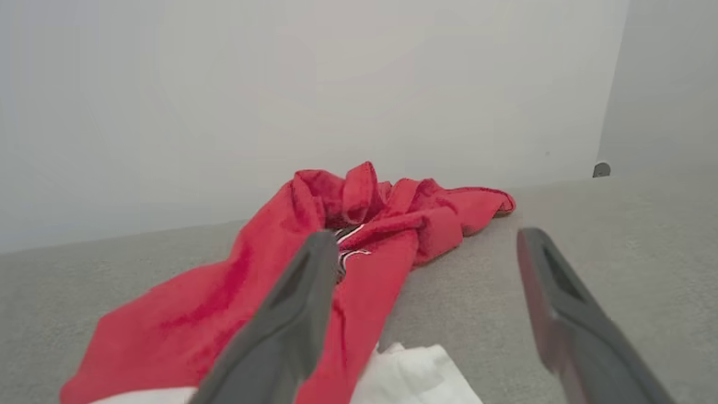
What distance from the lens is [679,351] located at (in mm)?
214

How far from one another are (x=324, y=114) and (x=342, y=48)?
89 mm

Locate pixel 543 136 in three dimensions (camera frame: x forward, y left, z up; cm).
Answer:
(67.8, -29.1, 10.3)

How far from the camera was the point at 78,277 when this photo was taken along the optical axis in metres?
0.338

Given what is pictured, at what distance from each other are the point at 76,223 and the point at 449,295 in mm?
505

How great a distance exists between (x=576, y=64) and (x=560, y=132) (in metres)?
0.106

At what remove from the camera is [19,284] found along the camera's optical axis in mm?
345

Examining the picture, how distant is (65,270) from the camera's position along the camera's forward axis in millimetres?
349

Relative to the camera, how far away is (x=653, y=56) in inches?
26.60

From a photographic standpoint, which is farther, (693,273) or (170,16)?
(170,16)

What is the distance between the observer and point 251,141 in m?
0.589

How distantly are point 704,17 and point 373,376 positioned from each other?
80.5 centimetres

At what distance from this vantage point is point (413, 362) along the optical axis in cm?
22.7

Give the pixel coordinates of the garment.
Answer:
(167, 328)

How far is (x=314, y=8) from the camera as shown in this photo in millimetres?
516

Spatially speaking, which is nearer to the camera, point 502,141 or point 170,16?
point 170,16

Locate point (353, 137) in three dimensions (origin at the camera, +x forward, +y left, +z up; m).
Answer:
(0.619, 0.008, 0.088)

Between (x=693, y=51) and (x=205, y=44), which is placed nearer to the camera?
(x=205, y=44)
